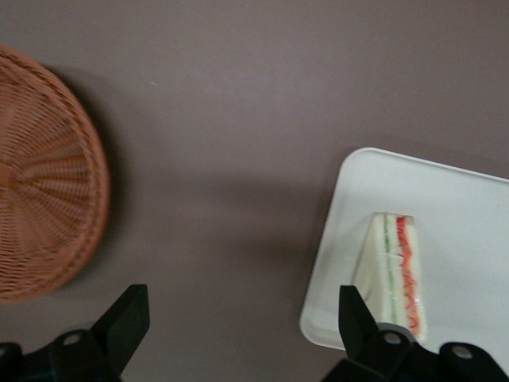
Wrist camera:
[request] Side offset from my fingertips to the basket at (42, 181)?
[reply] Left by 0.263 meters
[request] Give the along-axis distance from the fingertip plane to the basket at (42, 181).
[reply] Approx. 0.236 meters
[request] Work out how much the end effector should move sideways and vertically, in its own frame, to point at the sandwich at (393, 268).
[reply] Right by 0.144 meters; down by 0.066 meters
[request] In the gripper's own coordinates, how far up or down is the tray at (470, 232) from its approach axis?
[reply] Down by 0.047 meters
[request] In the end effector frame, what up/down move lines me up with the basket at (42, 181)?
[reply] Up by 0.018 meters
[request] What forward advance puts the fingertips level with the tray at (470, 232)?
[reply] Approx. 0.236 meters
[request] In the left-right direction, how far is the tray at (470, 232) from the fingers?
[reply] Right by 0.264 meters
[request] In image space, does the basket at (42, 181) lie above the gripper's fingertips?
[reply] Yes
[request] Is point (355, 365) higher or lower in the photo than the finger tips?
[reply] Lower
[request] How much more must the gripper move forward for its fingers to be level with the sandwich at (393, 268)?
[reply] Approx. 0.172 meters
